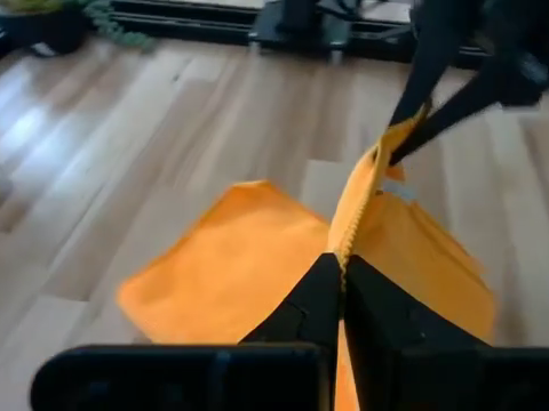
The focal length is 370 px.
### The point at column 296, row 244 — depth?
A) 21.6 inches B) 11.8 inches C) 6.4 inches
B)

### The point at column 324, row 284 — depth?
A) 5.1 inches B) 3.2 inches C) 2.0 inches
B)

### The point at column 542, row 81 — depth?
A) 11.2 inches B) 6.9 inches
B)

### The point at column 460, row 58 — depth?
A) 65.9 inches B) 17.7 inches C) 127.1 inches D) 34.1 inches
B)

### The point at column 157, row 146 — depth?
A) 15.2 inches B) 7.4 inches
A)

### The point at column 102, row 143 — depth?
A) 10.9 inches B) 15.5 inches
B)

